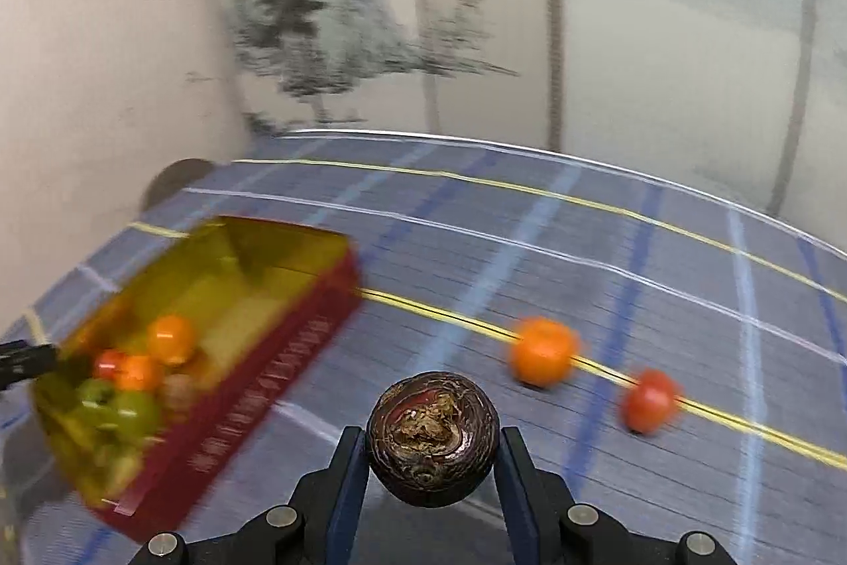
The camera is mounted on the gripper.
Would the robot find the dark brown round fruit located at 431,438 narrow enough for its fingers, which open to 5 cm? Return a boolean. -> true
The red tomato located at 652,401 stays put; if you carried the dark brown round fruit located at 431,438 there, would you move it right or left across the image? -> right
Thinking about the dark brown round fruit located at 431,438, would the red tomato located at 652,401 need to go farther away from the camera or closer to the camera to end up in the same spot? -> closer
